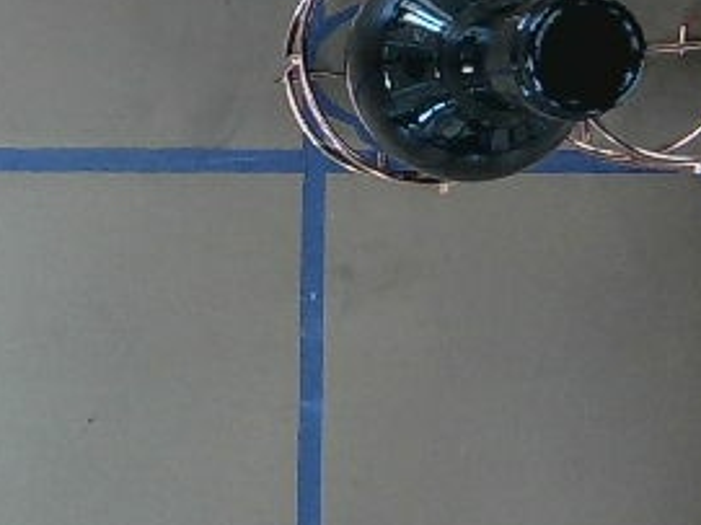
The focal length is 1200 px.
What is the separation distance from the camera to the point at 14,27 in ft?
1.587

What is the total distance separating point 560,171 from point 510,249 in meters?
0.039

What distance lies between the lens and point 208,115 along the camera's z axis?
0.498 metres

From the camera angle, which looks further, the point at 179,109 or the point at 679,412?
the point at 679,412

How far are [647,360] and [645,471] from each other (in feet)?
0.157

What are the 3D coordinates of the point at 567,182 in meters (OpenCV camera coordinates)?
(0.092, -0.035, 0.520)

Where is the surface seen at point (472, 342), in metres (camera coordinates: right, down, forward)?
(0.051, 0.033, 0.523)

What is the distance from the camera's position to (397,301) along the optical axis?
517mm

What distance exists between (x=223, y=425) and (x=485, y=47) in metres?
0.262

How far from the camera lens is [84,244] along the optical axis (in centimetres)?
49.8

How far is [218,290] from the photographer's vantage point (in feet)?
1.664

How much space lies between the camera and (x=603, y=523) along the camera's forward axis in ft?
1.768

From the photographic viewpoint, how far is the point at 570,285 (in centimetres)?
52.6

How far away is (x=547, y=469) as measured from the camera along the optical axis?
533 mm

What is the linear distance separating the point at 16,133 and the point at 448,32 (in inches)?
9.09

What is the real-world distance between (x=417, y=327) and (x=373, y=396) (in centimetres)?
3.5

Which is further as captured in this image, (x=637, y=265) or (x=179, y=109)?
(x=637, y=265)

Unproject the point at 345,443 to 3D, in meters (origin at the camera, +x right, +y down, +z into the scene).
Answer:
(-0.003, 0.076, 0.521)

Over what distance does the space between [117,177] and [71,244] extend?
34 mm

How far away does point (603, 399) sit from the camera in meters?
0.533
